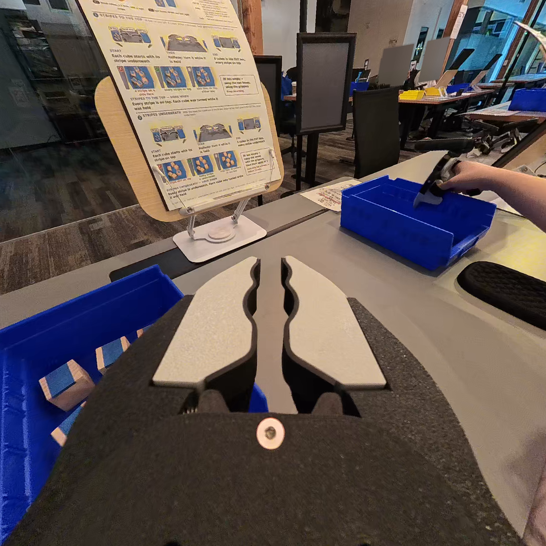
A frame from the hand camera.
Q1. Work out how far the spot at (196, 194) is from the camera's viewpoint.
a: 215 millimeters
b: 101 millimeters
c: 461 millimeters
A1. c

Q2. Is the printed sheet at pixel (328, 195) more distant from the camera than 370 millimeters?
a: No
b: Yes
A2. b

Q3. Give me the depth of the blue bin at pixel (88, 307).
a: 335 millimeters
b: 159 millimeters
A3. a

